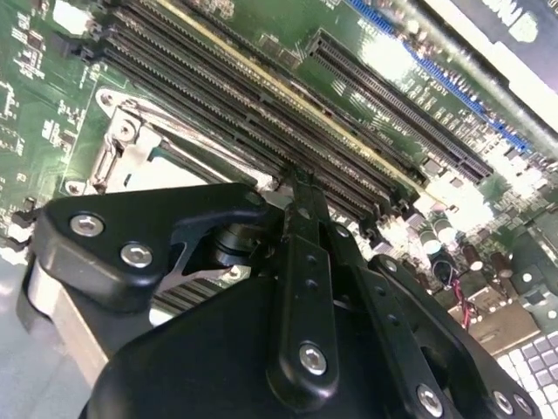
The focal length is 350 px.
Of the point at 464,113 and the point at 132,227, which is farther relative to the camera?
the point at 464,113

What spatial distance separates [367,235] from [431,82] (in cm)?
7.1

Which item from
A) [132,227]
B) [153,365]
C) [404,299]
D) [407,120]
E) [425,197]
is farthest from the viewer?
[425,197]

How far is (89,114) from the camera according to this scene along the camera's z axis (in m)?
0.151

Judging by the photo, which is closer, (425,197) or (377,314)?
(377,314)

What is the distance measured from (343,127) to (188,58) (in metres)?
0.067

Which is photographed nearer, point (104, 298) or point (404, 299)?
point (104, 298)

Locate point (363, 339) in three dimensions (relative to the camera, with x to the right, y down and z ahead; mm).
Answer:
(20, 30, 80)

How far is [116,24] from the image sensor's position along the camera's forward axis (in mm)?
124

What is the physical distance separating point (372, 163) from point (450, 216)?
1.92 inches

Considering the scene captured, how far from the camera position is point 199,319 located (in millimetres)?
67

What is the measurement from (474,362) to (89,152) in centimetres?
17.0

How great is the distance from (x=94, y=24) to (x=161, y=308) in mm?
163

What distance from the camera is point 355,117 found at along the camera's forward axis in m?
0.142

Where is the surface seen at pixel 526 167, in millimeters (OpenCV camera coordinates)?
(107, -18, 147)

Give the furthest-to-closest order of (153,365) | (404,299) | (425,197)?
1. (425,197)
2. (404,299)
3. (153,365)

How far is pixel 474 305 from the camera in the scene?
176 mm

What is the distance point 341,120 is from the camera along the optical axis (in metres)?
0.141

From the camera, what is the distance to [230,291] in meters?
0.078

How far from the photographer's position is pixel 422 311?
0.328 feet

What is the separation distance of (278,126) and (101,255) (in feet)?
0.315

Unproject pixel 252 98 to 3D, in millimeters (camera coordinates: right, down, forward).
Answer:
(-10, -44, 138)

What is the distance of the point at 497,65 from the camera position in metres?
0.063
